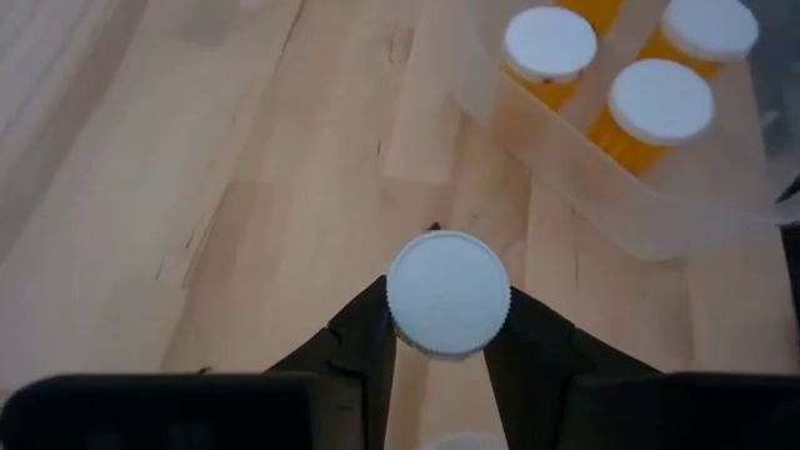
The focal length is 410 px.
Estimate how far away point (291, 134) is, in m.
0.269
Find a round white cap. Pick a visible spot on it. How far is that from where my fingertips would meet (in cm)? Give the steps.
Where the fingertips would meet: pixel (440, 300), depth ≈ 11.0 cm
Round white cap: pixel (551, 39), depth ≈ 20.7 cm
Ahead = object depth - fingertip depth = 20.7 - 11.0 = 9.7 cm
Right of the fingertips ≈ 6.7 cm
Down from the fingertips ≈ -11.7 cm
Distance = √(ahead² + right² + down²) = √(9.7² + 6.7² + (-11.7)²) = 16.6 cm
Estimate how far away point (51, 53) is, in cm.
29.4
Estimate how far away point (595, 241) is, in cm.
24.3
